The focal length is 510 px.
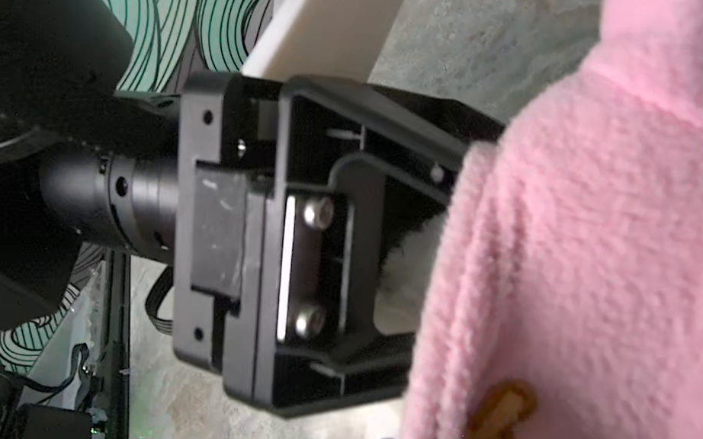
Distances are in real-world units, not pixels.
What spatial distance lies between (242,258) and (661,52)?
0.09 meters

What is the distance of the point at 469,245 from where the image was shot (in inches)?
2.82

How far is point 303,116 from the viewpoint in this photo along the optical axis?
0.337 feet

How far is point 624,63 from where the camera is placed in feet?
0.24

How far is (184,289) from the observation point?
123 mm

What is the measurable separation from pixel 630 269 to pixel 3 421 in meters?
0.48

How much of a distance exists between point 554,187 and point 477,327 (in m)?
0.02

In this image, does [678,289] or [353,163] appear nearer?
[678,289]

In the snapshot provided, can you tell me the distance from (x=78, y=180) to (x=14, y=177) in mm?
30

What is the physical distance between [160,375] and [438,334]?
0.43 metres

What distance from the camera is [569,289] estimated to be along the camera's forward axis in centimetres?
7.3

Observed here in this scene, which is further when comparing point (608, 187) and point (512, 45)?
point (512, 45)

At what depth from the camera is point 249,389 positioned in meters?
0.11

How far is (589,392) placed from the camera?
0.246 ft

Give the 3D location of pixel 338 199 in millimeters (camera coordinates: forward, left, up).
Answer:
(107, 2, 4)

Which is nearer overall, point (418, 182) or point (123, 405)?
point (418, 182)

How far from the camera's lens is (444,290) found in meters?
0.07

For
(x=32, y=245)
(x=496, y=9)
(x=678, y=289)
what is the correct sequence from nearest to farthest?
(x=678, y=289) < (x=32, y=245) < (x=496, y=9)

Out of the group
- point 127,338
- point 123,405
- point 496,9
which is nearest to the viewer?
point 496,9

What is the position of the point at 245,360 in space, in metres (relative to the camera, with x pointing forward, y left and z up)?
(0.111, 0.021, -0.027)

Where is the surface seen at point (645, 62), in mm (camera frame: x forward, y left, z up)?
(72, -45, 22)

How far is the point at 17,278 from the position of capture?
18.5 centimetres

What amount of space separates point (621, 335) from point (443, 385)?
2.6 centimetres
